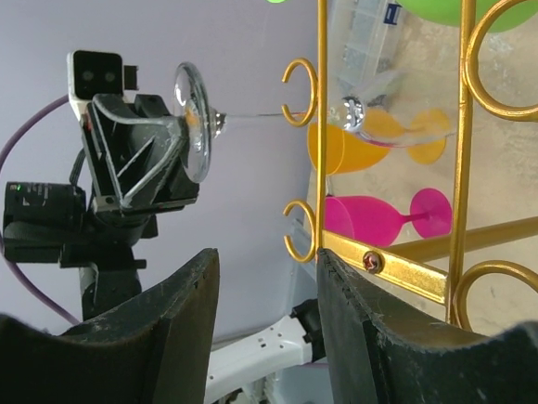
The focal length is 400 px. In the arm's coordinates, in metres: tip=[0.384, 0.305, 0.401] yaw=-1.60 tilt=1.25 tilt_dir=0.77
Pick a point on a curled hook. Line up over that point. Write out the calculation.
Curled hook: at (302, 123)
Spot straight below the gripper: (487, 230)
Offset right in the image ≈ -0.044 m
Offset up in the image ≈ 0.053 m
Image right, in the arm's axes = (cos(yaw), sin(yaw)) = (cos(-1.60), sin(-1.60)) = (-0.029, -1.000)
Image up, in the arm's axes = (-sin(yaw), cos(yaw)) = (1.000, -0.029)
Move = offset right × image right + offset up × image up = -0.044 × (-0.029, -1.000) + 0.053 × (1.000, -0.029) = (0.054, 0.042) m
Target = tip + move = (0.384, 0.305) + (0.054, 0.042) = (0.438, 0.347) m
Length of the move = √(0.054² + 0.042²) = 0.068 m
Lined up already (within 0.02 m)? 0.068 ≥ 0.02, so no
